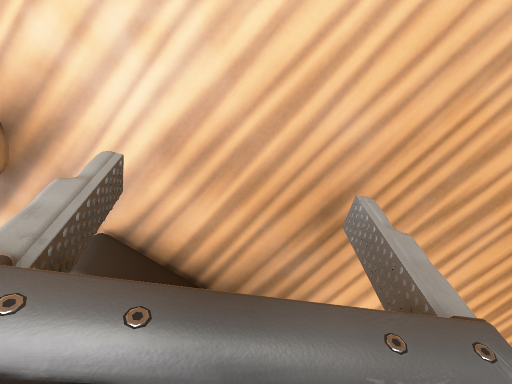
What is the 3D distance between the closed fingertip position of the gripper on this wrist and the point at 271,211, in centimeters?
5.5

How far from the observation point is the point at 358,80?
6.76 inches

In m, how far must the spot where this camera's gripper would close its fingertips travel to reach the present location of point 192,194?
0.05

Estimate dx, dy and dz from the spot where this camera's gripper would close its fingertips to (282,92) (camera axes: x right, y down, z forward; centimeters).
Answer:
(2.1, -5.5, 1.9)

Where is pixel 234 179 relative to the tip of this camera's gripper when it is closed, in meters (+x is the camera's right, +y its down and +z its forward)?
(-0.007, -0.008, 0.039)

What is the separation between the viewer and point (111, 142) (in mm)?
177

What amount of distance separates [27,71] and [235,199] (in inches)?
5.03

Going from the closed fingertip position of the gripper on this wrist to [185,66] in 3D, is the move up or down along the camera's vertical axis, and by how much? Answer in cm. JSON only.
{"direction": "up", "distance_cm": 6.6}

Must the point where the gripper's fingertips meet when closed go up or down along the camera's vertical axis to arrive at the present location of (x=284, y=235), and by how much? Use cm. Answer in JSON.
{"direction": "down", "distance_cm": 2.9}

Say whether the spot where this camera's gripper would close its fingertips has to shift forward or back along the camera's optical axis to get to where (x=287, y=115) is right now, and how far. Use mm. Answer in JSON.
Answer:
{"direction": "forward", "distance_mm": 25}

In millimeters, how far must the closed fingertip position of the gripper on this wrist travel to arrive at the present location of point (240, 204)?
47

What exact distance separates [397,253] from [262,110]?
10.2cm

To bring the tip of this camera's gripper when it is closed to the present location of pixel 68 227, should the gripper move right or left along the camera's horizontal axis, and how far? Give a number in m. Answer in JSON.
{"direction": "left", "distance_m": 0.050}

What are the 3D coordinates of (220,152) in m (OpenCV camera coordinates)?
(-0.021, -0.023, 0.184)

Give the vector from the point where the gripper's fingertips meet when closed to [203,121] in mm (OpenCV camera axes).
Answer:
(-23, -40, 23)

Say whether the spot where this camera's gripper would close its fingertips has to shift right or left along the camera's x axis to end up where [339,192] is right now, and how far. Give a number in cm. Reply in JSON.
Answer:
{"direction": "right", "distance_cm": 6.0}

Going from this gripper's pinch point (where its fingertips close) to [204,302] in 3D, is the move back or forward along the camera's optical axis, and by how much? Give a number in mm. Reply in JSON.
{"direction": "back", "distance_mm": 91}

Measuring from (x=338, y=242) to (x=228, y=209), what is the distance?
81mm

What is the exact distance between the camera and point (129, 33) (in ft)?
0.51

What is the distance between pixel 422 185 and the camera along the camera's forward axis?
7.99 inches
